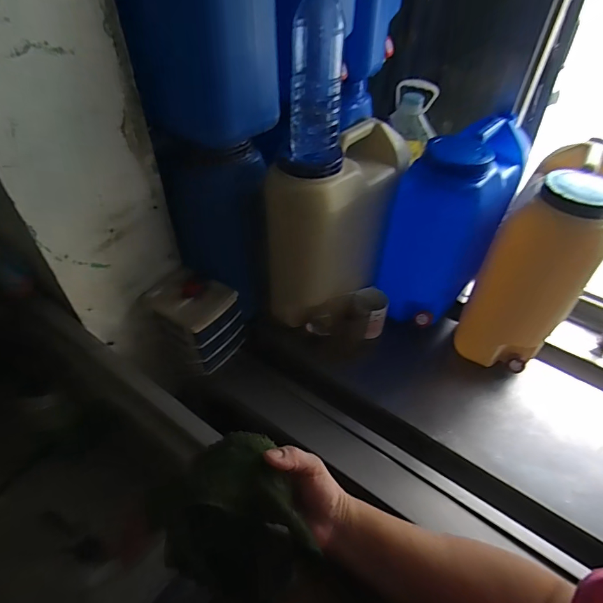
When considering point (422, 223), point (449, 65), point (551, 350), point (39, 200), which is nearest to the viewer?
point (39, 200)

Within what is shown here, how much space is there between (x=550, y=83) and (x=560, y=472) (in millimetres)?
1089

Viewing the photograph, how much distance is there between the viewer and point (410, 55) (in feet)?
4.747

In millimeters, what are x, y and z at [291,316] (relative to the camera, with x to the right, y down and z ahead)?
(-25, 40, 1036)

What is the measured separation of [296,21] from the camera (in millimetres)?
633

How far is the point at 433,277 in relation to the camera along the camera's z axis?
93.8 cm

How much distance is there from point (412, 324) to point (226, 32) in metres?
0.705

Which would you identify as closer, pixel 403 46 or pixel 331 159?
pixel 331 159

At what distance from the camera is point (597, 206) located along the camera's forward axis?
0.638 m

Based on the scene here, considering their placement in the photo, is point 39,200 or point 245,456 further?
point 39,200

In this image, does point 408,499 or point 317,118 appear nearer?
point 317,118

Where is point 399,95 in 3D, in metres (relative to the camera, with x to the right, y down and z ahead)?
(0.233, -0.484, 1.016)

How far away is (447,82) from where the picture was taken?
1418mm

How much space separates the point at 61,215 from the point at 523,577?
0.763 meters

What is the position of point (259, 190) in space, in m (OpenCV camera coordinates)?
(-0.081, -0.211, 0.812)

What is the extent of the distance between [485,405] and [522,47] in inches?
30.13

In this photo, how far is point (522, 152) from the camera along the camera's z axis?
890 millimetres

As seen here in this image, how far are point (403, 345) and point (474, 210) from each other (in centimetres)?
36.1

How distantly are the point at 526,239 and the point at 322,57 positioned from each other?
0.453m

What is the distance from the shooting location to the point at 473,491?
747 millimetres

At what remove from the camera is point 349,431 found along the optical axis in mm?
861

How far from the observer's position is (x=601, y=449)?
0.803 meters

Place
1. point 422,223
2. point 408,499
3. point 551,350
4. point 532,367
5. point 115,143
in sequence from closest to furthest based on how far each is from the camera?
point 115,143 → point 408,499 → point 422,223 → point 532,367 → point 551,350
